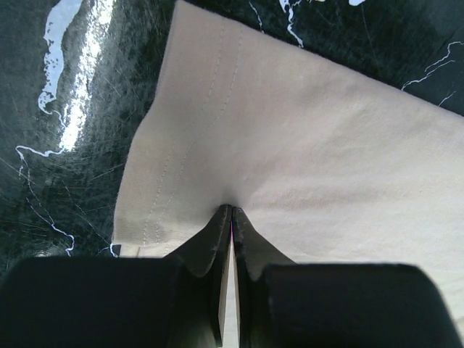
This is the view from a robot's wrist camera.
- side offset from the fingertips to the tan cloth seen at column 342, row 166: right 5.9 cm
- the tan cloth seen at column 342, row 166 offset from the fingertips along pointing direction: 1.8 cm
